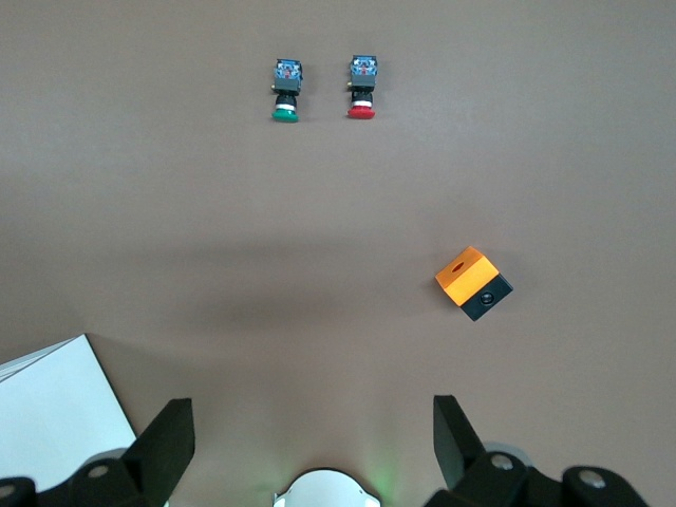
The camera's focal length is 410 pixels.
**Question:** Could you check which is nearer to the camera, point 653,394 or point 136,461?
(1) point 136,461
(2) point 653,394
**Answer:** (1) point 136,461

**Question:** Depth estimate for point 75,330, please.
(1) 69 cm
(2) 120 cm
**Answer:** (1) 69 cm

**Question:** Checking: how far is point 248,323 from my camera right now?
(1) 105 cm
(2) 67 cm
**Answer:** (2) 67 cm

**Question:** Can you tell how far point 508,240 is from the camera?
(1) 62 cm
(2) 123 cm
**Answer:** (1) 62 cm

